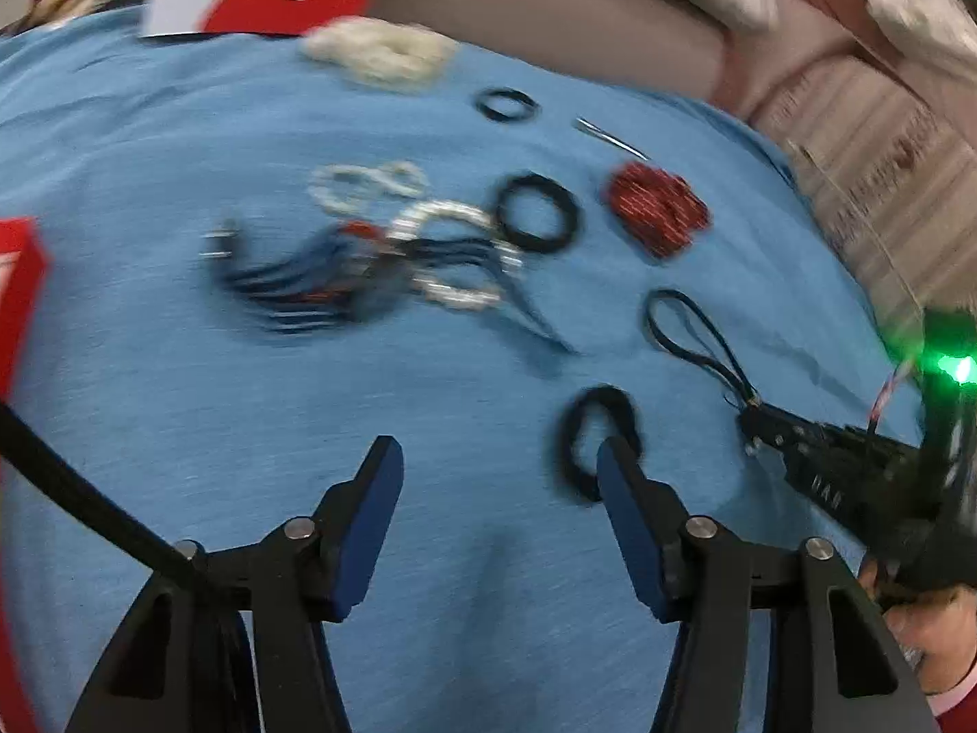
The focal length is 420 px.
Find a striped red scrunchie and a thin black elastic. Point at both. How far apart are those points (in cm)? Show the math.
Striped red scrunchie: at (654, 203), depth ≈ 26.6 cm
Thin black elastic: at (533, 181), depth ≈ 23.9 cm
Gap in the image plane ≈ 8.6 cm
Depth gap = 26.6 − 23.9 = 2.7 cm
Distance = √(gap in the image plane² + depth gap²) = √(8.6² + 2.7²) = 9.0 cm
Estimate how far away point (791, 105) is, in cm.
52.5
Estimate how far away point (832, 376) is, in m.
0.279
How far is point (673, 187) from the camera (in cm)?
27.2
